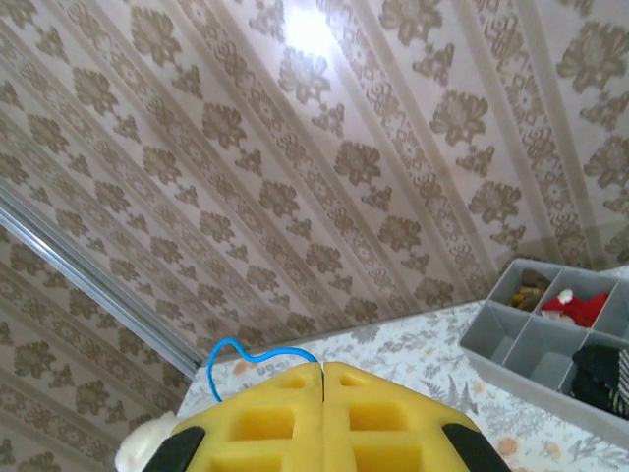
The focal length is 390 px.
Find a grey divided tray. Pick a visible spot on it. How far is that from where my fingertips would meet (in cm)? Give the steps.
Where the fingertips would meet: at (322, 381), depth ≈ 9.3 cm
Grey divided tray: at (550, 335), depth ≈ 44.8 cm
Forward = object depth − fingertip depth = 44.8 − 9.3 = 35.5 cm
Right of the fingertips ≈ 27.4 cm
Down from the fingertips ≈ 8.2 cm
Total distance = √(forward² + right² + down²) = √(35.5² + 27.4² + 8.2²) = 45.6 cm
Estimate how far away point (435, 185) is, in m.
0.526
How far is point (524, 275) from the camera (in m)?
0.531
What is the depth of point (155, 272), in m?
0.790
